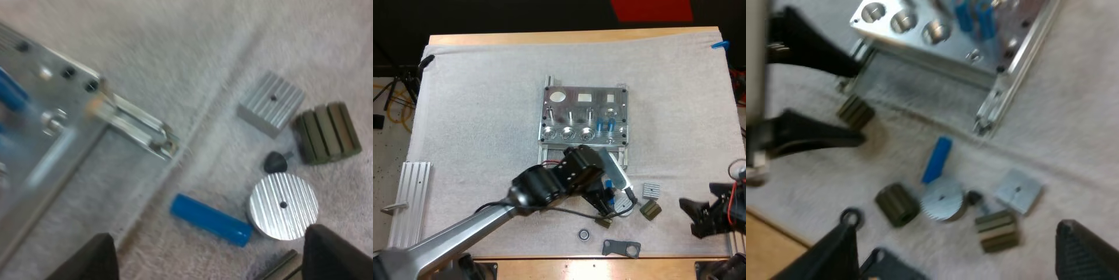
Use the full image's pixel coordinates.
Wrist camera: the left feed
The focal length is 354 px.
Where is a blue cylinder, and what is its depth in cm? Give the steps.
Location: (211, 220)
Edge pixels: (172, 202), (249, 237)
Span in the image = sqrt((249 - 172)**2 + (237 - 202)**2) = 85 px
Actual span ~ 6.3 cm
Depth = focal length * actual span / span in the image = 354 * 6.3 / 85 = 26.2 cm
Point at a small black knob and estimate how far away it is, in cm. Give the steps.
Location: (276, 162)
Edge pixels: (264, 162), (286, 162)
Span in the image = 286 - 264 = 22 px
Actual span ~ 1.7 cm
Depth = focal length * actual span / span in the image = 354 * 1.7 / 22 = 27.4 cm
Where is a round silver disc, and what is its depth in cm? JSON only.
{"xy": [283, 205], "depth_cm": 25.3}
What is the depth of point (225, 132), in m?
0.299
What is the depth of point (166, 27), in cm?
33.3
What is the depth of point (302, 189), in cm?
25.6
